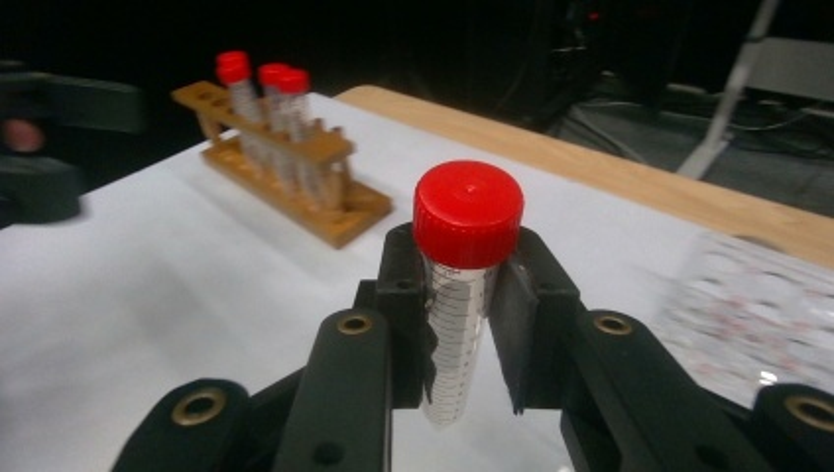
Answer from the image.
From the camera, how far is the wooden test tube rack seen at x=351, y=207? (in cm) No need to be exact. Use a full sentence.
The distance between the lens and the wooden test tube rack seen at x=351, y=207 is 37 centimetres.
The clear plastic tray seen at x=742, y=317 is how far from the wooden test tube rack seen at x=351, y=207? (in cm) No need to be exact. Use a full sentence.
As the crow flies, the wooden test tube rack seen at x=351, y=207 to the clear plastic tray seen at x=742, y=317 is 28 centimetres.
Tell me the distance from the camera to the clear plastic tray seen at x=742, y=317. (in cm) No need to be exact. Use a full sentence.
The clear plastic tray seen at x=742, y=317 sits 19 centimetres from the camera.
